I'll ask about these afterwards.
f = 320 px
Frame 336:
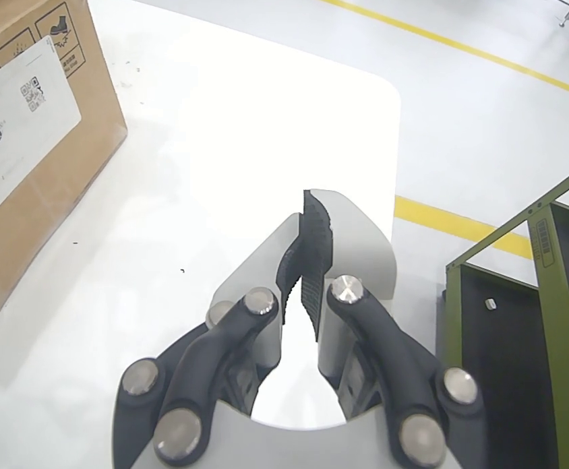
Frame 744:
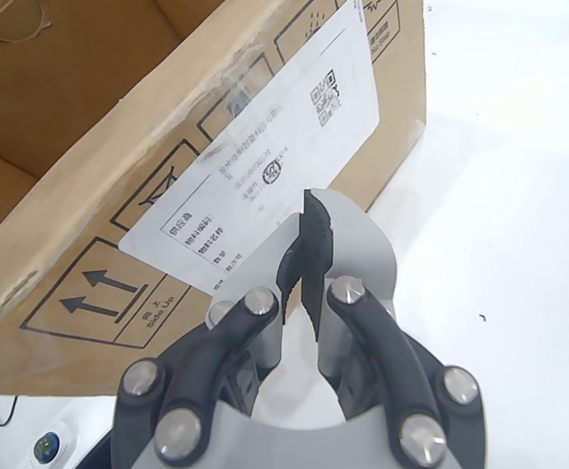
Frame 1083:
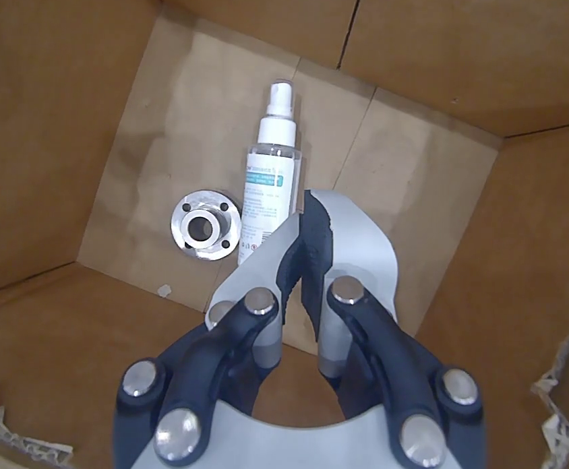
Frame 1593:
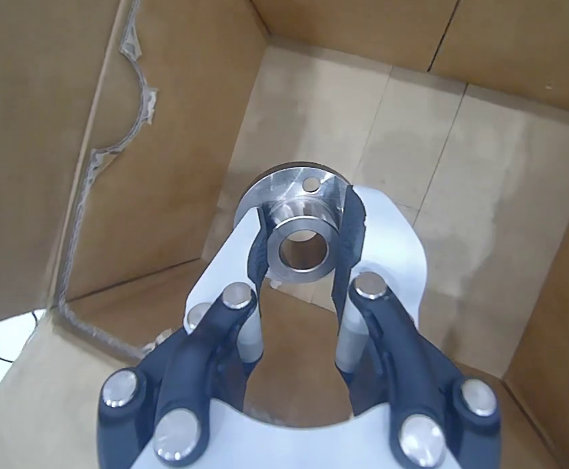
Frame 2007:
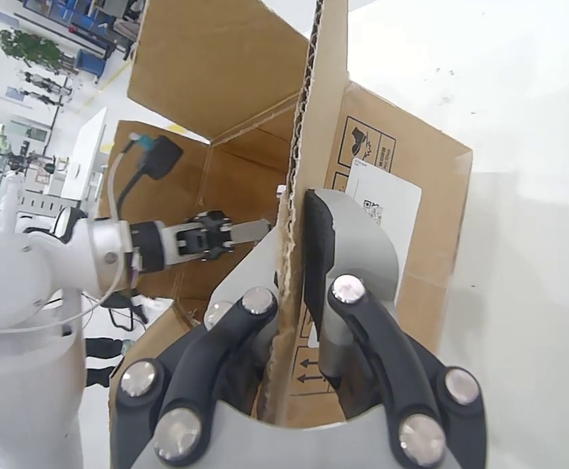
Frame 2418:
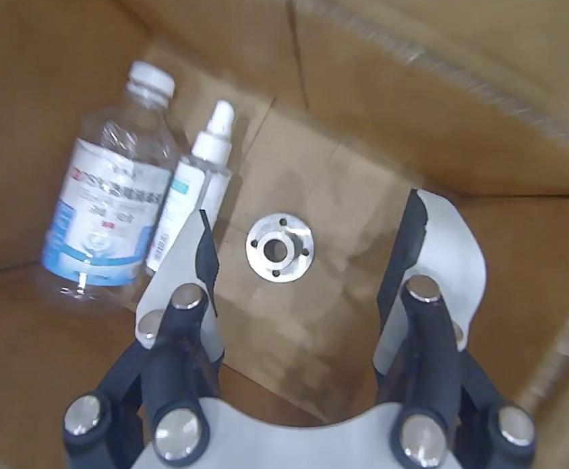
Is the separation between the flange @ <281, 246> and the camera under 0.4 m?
Yep

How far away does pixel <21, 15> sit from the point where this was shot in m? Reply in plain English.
The depth is 0.17 m.

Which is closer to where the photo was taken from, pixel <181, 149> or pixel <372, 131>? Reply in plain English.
Pixel <372, 131> is nearer the lens.

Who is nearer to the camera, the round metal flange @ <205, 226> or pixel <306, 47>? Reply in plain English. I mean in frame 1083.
Pixel <306, 47> is closer.

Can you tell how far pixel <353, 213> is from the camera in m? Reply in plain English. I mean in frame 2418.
Around 0.26 m.

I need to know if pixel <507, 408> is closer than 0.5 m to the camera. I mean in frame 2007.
Yep

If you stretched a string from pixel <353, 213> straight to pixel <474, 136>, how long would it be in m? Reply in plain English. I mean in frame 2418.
Estimated: 0.14 m.

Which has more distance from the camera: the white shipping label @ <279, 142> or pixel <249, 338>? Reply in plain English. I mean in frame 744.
It would be the white shipping label @ <279, 142>.

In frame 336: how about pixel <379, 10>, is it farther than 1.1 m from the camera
Yep

